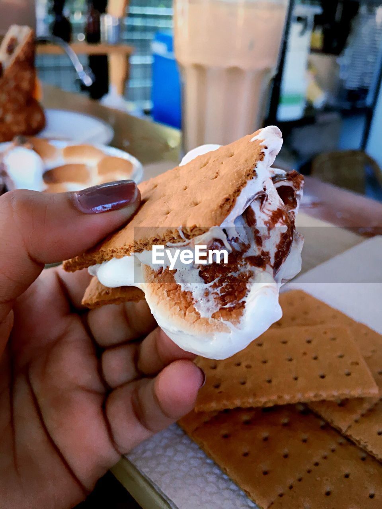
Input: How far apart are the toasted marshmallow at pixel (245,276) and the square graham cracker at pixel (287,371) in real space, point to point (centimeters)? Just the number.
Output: 5.8
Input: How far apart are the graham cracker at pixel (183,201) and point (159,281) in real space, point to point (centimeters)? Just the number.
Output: 2.8
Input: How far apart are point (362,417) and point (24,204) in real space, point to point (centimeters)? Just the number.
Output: 12.9
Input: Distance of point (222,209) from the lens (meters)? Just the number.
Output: 0.134
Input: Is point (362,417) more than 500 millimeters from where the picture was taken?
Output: Nope
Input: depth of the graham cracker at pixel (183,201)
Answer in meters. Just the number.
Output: 0.148
